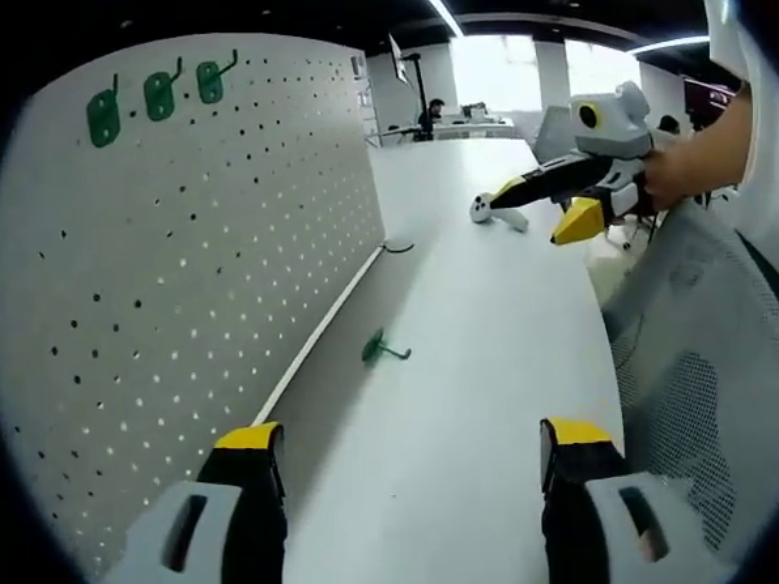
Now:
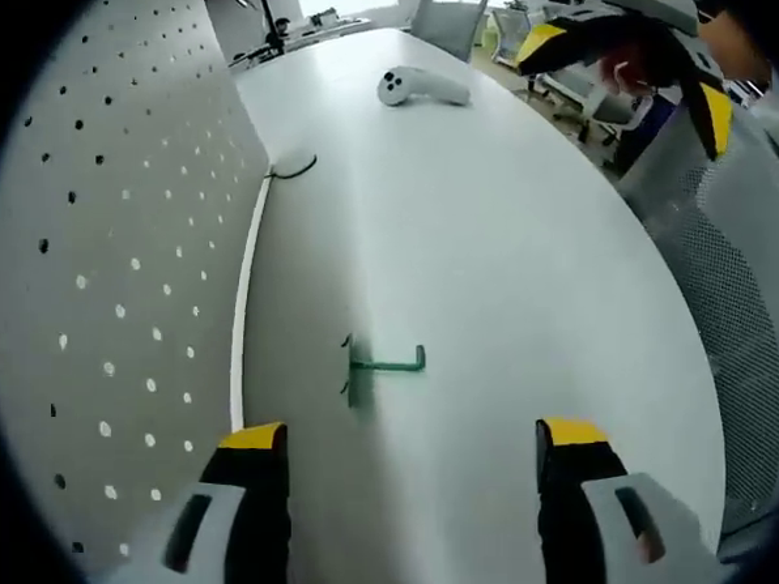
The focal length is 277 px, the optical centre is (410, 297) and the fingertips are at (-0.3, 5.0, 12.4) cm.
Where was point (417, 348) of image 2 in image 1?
[408, 349]
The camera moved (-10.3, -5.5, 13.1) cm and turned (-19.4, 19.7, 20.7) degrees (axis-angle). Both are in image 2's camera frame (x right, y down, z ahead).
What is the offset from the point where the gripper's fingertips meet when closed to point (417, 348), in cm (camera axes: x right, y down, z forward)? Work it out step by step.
Same point in image 1: (408, 349)
Lens distortion: small
Without the rotation = (408, 349) rotated by (19.4, -19.7, -20.7) degrees = (313, 271)
Disparity in x = 313 - 417 = -104 px
Pixels from centre = 313 - 410 = -97 px
Depth = (focal length × move right - pixels from centre × move ahead) / disparity = (277 × (-10.3) - (-97) × 13.1) / (-104) = (-2853.1 - (-1270.7)) / (-104) = -1582.4 / (-104) = 15.2 cm
Right of the camera = (x - centre x) × depth / focal length = (417 - 410) × 15.2 / 277 = 0.4 cm
Down from the camera = (y - centre y) × depth / focal length = (348 - 297) × 15.2 / 277 = 2.8 cm
From the fingertips = (right, down, depth) - fingertips = (0.4, 2.8, 15.2) - (-0.3, 5.0, 12.4) = (0.7, -2.2, 2.8) cm
Between the fingers? no
